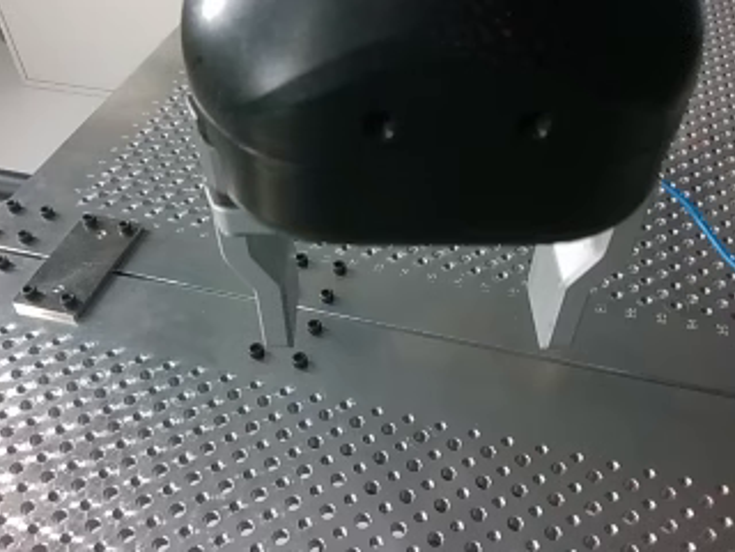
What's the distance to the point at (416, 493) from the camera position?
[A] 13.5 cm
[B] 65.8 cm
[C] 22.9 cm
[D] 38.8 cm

D

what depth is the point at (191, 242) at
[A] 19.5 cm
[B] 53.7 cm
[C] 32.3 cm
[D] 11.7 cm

B

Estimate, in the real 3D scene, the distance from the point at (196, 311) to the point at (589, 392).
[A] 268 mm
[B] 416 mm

A

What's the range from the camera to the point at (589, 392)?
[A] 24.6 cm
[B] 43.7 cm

B

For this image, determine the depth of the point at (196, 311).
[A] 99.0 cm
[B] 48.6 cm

B

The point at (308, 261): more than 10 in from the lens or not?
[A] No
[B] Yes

B

